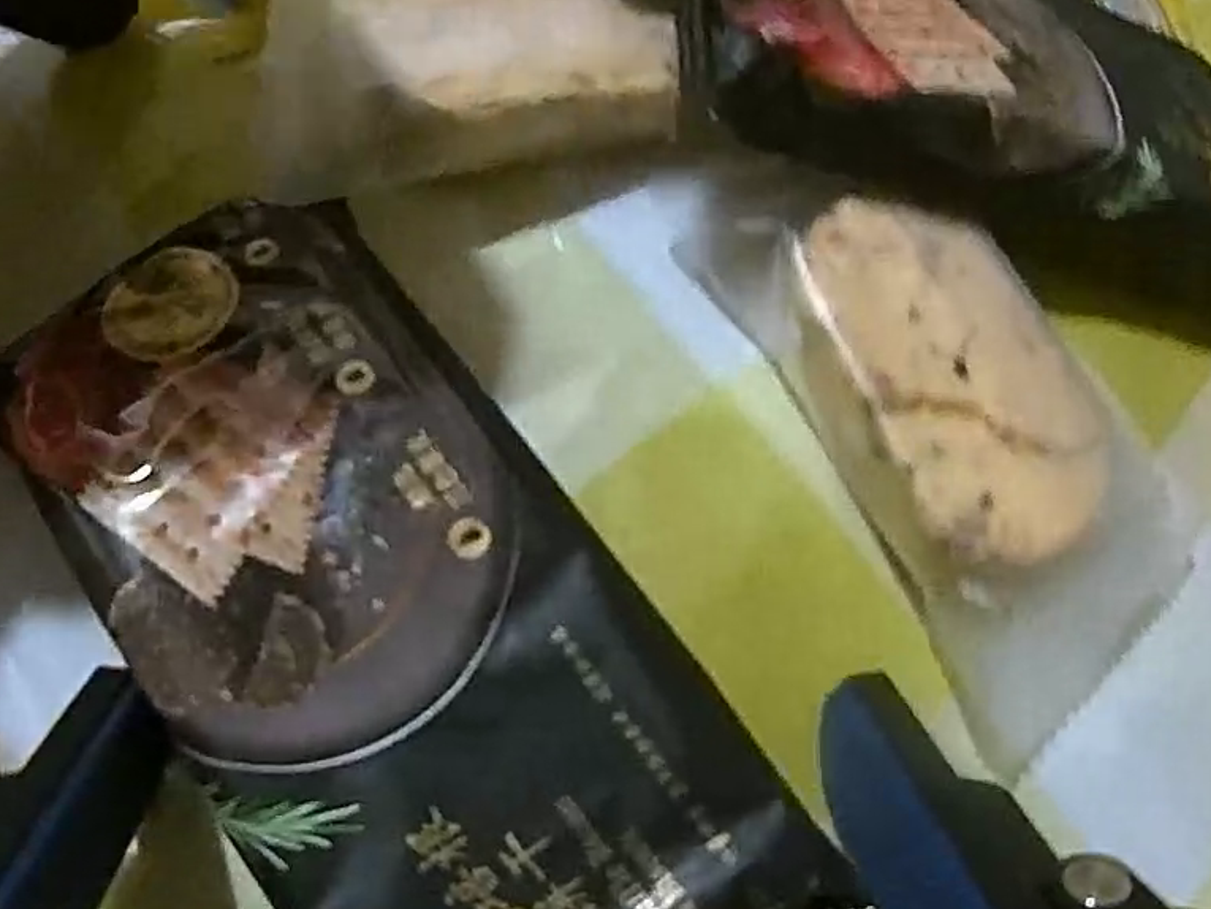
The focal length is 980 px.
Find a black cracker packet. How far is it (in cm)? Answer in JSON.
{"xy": [474, 768], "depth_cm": 9.7}
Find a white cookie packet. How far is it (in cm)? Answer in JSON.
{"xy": [1036, 532], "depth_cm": 10.7}
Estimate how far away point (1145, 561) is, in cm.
11.9
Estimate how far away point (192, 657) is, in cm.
10.1
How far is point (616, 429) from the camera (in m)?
0.12
